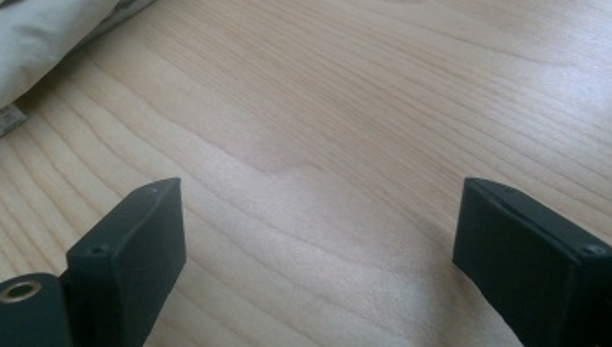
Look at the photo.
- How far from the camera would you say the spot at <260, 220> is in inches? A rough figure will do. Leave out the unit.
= 4
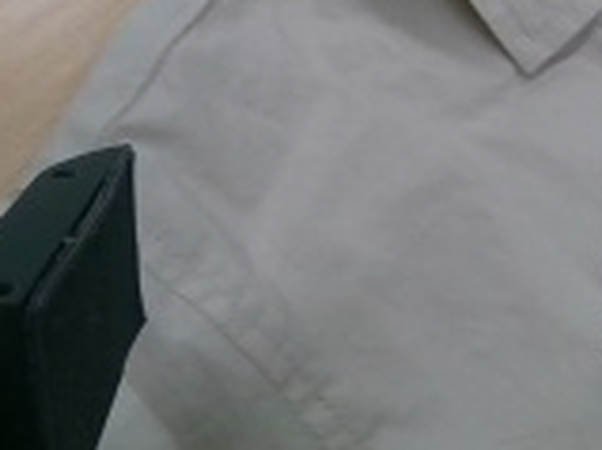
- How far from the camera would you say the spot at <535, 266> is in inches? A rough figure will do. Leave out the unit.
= 6
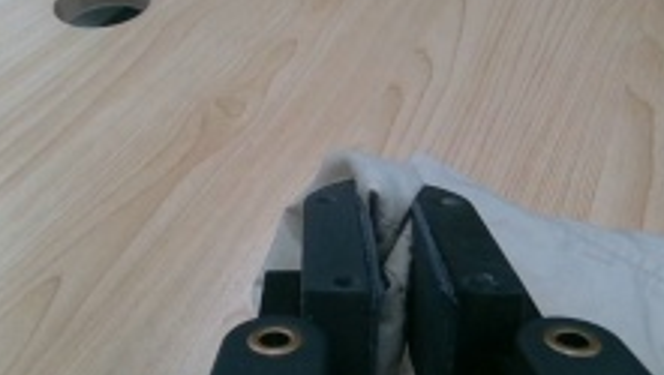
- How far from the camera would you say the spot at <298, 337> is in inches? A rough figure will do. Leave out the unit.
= 3
